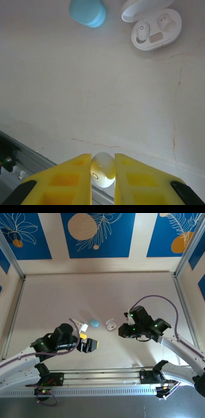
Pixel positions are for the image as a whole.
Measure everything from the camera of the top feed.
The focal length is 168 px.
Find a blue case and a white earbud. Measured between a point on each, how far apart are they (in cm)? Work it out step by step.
Blue case: at (88, 12), depth ≈ 23.8 cm
White earbud: at (103, 170), depth ≈ 9.0 cm
Offset in the image plane ≈ 16.7 cm
Depth offset = 23.8 - 9.0 = 14.8 cm
Total distance = sqrt(offset in the image plane^2 + depth offset^2) = sqrt(16.7^2 + 14.8^2) = 22.3 cm
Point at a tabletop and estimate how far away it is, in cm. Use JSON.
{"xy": [94, 94], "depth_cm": 27.3}
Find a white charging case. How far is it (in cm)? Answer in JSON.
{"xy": [153, 27], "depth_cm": 19.9}
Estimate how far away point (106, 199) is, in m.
0.273
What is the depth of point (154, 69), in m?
0.220
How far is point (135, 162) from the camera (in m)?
0.080
